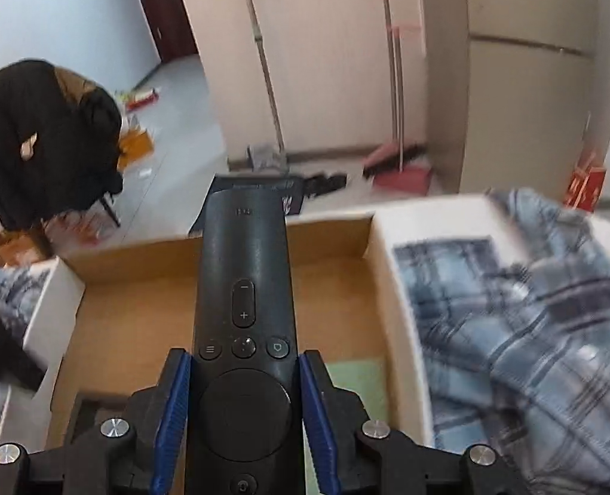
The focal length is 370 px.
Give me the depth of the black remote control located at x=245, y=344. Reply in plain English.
In camera coordinates, the black remote control located at x=245, y=344 has a depth of 5 in.
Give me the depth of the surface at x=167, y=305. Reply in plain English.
In camera coordinates, the surface at x=167, y=305 has a depth of 10 in.
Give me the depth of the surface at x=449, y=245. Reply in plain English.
In camera coordinates, the surface at x=449, y=245 has a depth of 11 in.
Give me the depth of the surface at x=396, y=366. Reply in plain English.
In camera coordinates, the surface at x=396, y=366 has a depth of 8 in.
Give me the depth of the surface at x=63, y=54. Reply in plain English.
In camera coordinates, the surface at x=63, y=54 has a depth of 78 in.
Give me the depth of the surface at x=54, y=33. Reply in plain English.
In camera coordinates, the surface at x=54, y=33 has a depth of 73 in.
